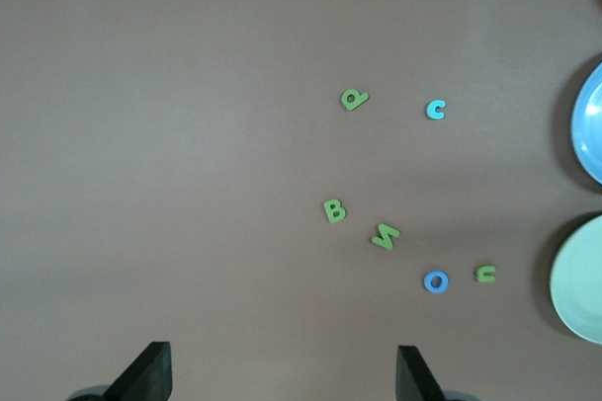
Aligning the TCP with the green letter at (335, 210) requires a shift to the right.
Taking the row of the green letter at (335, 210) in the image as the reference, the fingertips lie below it.
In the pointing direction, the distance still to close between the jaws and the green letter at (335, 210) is 38.0 centimetres.
